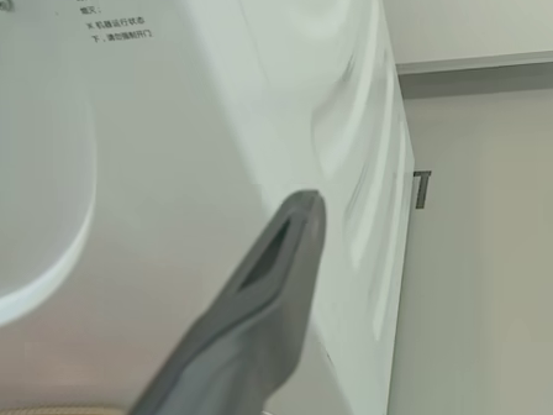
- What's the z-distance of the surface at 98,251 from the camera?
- Looks like 0.353 m.
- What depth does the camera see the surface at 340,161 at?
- About 0.433 m.
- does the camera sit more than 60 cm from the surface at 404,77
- yes
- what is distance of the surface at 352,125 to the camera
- I'd estimate 0.477 m.
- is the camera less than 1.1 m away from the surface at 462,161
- yes
